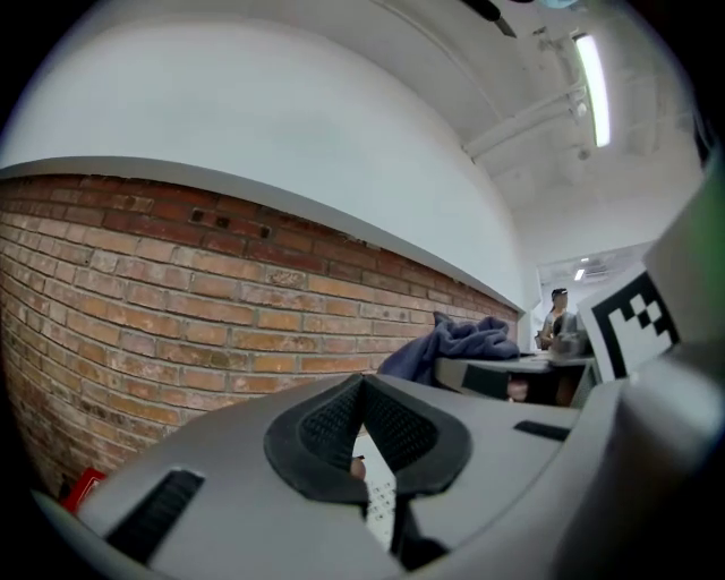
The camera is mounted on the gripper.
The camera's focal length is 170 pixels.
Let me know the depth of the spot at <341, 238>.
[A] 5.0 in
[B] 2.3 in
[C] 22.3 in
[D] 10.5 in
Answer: C
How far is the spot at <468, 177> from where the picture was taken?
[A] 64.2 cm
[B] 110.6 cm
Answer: B
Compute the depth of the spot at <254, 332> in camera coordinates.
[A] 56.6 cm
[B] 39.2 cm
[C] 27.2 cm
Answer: B
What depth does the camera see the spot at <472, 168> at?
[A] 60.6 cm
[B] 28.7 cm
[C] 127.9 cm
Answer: C
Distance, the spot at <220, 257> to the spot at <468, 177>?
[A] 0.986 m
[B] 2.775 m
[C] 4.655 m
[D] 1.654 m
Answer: D
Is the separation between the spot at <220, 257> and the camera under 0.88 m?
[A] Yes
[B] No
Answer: A
